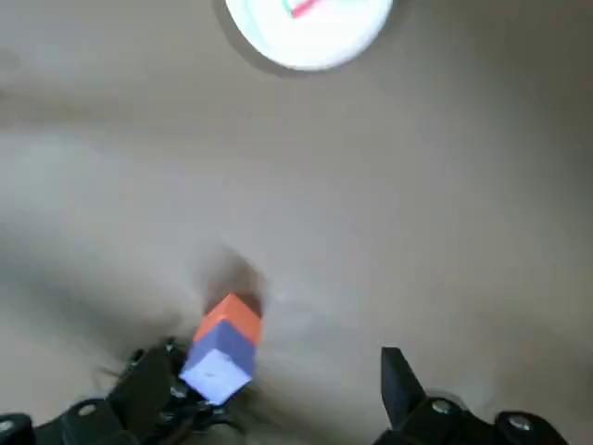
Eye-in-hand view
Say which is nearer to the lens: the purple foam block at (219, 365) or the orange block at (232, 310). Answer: the purple foam block
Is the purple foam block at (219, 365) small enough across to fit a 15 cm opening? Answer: yes
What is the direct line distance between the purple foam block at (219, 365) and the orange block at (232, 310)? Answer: 0.086 m
